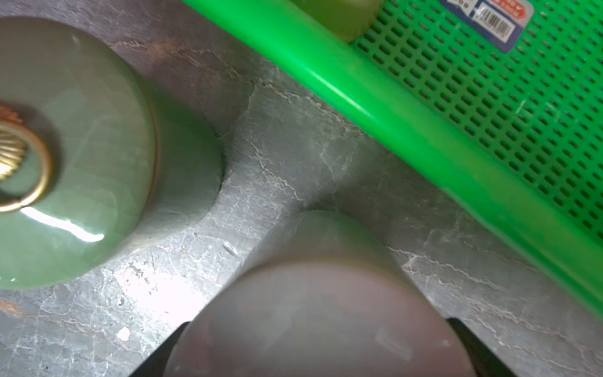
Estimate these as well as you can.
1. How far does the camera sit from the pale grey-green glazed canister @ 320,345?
6.1 cm
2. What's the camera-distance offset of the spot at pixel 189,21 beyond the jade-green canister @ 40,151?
9.5 cm
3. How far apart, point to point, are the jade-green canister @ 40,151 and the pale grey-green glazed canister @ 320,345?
8.6 cm
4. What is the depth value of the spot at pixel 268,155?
17.4 cm
